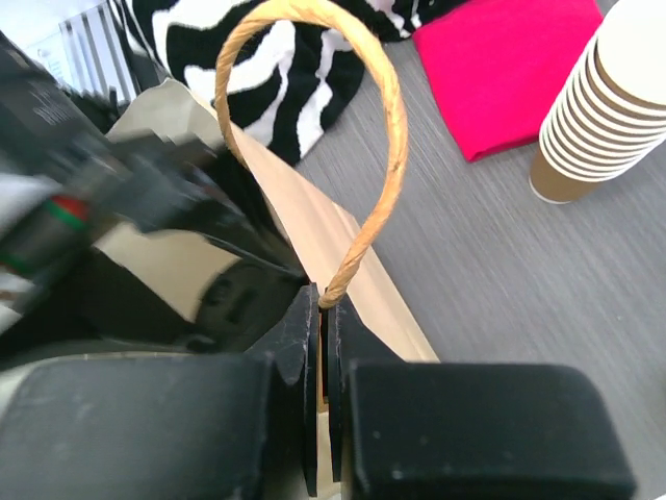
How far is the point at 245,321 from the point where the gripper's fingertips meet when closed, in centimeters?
8.8

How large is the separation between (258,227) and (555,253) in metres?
0.382

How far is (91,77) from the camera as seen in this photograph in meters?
0.630

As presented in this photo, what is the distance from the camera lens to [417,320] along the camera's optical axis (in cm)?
45.2

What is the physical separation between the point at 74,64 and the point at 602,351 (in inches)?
32.67

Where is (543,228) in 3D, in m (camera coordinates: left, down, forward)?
(-0.236, -0.024, 0.457)

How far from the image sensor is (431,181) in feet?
1.622

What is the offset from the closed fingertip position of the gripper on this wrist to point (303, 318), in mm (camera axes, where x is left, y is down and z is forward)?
(6, 0, -40)

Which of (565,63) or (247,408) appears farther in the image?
(565,63)

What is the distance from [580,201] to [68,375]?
0.524m

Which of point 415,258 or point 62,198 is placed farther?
point 415,258

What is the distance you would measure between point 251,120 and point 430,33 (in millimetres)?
264

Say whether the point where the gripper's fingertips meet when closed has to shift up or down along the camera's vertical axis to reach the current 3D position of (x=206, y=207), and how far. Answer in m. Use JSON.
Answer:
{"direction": "up", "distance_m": 0.032}

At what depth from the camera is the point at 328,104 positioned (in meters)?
0.513

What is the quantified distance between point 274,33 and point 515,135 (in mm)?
296

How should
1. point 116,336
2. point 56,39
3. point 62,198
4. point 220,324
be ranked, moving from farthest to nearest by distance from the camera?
1. point 56,39
2. point 220,324
3. point 116,336
4. point 62,198

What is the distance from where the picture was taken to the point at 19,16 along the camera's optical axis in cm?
63.6

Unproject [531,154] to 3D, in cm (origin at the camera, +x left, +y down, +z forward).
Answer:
(-23.4, -11.3, 48.2)

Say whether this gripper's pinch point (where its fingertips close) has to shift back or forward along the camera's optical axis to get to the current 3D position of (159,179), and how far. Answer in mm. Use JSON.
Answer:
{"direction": "back", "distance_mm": 31}

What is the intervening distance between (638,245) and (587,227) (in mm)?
53

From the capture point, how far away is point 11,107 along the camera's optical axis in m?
0.132

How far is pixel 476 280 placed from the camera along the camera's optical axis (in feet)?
1.488

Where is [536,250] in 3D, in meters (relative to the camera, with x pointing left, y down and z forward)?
(-0.225, 0.001, 0.452)

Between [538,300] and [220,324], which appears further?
[538,300]

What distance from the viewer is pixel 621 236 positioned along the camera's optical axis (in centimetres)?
44.0

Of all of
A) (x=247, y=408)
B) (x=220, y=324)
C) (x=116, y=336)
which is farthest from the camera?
(x=220, y=324)

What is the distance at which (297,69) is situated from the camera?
479 mm
